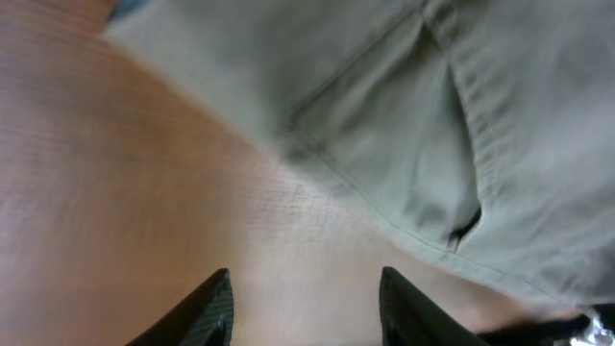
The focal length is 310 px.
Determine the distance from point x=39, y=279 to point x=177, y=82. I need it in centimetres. ~10.2cm
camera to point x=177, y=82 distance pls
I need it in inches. Maybe 3.3in.
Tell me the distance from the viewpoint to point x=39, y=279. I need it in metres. It's roughly 0.120m from the lens.
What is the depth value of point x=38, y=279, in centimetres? Roughly 12.0cm from the viewpoint.
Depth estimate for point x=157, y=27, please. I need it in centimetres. I'd say 7.3cm.
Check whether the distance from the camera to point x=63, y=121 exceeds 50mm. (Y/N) Y.
